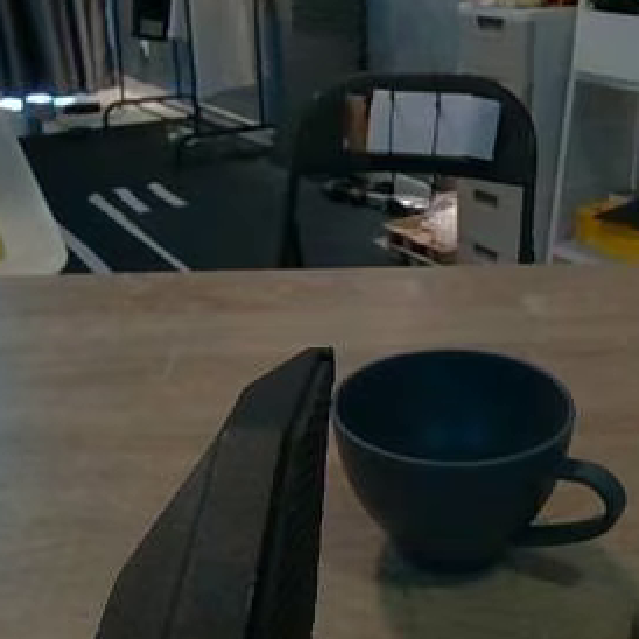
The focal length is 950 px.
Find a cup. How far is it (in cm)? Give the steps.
Location: (453, 437)
Endpoints: (449, 351), (503, 554)
Span in pixels = √((503 - 449)² + (554 - 351)²) = 210 px
Real span ≈ 8.6 cm
Depth = focal length × real span / span in pixels = 950 × 8.6 / 210 = 38.9 cm
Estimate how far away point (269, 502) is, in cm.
7.5
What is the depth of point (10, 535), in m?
0.395
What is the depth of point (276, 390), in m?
0.094
